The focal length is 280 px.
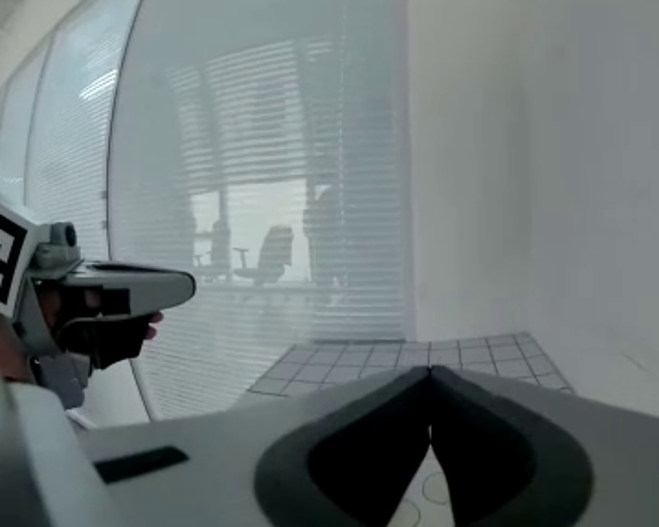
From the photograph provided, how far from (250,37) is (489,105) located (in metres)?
0.702

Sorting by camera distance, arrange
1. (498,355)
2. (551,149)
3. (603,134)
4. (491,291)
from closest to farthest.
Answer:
(603,134), (551,149), (498,355), (491,291)

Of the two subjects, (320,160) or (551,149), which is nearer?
(551,149)

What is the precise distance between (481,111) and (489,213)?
246mm

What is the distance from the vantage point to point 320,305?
2.434ft

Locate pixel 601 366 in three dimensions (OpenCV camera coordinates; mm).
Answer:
(350, 158, 245)

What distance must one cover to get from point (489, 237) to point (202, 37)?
3.439 ft

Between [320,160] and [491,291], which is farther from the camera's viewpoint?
[320,160]

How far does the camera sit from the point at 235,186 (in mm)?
766

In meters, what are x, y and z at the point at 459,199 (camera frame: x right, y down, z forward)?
(0.284, -0.144, 0.554)

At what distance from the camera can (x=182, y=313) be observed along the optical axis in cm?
91.3

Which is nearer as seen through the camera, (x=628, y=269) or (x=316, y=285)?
(x=628, y=269)

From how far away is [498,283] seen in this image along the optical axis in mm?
552

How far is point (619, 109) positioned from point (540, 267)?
361 millimetres

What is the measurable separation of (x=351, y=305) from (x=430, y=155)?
41.8 cm

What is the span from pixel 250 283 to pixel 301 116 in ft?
1.514

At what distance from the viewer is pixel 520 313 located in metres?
0.543

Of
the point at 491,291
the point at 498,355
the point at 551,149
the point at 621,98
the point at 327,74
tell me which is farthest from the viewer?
the point at 327,74

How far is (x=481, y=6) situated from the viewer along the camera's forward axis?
44.9cm

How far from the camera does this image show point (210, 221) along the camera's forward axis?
2.670 feet

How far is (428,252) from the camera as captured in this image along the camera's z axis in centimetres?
59.7

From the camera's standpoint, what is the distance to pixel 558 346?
37.7 cm

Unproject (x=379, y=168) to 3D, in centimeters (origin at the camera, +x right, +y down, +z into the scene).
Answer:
(10.9, -22.7, 62.9)
